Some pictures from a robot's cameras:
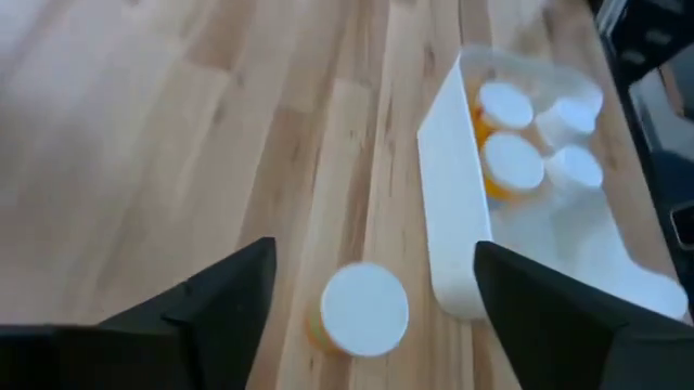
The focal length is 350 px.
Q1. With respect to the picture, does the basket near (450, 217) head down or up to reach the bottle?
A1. down

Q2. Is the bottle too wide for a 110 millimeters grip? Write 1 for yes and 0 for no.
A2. 0

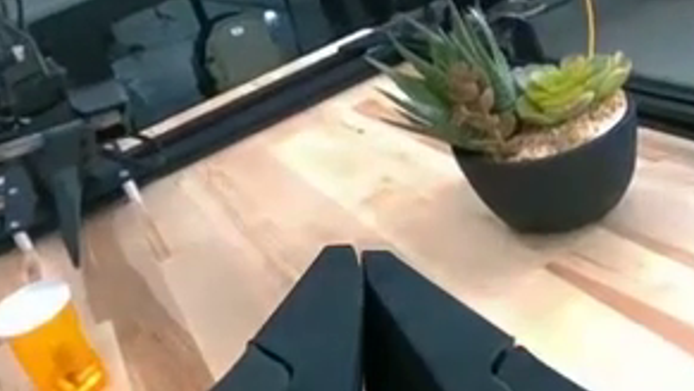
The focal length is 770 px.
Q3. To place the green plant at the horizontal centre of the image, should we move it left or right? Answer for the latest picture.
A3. left

